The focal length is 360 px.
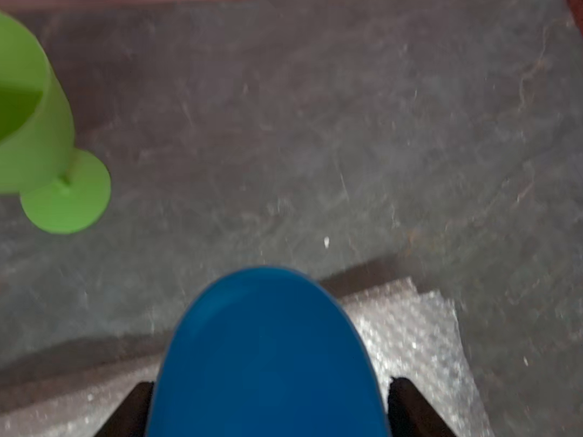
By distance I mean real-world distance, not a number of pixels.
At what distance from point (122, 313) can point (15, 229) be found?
0.12 metres

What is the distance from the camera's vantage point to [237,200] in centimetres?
35.5

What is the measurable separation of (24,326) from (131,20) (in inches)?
11.62

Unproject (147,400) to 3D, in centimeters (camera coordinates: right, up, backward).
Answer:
(-3.6, -4.1, -9.0)

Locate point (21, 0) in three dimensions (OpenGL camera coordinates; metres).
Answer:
(-0.276, 0.208, -0.342)

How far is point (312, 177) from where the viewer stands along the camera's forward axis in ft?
1.24

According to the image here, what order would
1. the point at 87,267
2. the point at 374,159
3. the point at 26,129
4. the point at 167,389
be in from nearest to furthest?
the point at 167,389, the point at 26,129, the point at 87,267, the point at 374,159

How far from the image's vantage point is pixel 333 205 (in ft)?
1.24

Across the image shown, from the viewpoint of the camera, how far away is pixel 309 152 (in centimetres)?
38.4

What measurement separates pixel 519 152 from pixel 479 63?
0.384 feet

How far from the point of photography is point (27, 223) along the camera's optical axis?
30.5 centimetres

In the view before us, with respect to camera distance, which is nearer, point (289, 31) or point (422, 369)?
point (422, 369)

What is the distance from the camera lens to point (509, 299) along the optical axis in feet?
1.33

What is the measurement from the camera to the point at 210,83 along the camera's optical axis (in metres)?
0.37

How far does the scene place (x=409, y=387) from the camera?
0.305 feet

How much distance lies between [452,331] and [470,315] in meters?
0.08

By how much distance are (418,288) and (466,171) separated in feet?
0.47

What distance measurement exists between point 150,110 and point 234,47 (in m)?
0.12

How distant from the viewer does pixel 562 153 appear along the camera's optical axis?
467 millimetres

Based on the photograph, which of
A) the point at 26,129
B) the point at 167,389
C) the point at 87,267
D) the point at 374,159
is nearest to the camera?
the point at 167,389

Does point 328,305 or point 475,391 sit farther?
point 475,391

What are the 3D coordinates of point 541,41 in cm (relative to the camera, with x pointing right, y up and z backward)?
(34.1, 22.9, -50.1)

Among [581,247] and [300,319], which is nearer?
[300,319]
